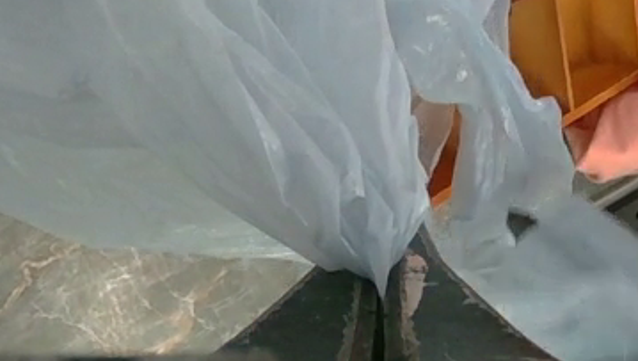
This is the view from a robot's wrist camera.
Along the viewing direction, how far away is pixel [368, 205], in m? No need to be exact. 0.12m
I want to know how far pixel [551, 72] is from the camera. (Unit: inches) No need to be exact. 19in
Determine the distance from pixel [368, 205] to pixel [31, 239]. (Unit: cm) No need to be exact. 26cm
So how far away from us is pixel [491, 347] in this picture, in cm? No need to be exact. 8cm
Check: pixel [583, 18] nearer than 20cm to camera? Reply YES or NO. NO
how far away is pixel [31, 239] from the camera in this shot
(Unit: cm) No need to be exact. 35cm
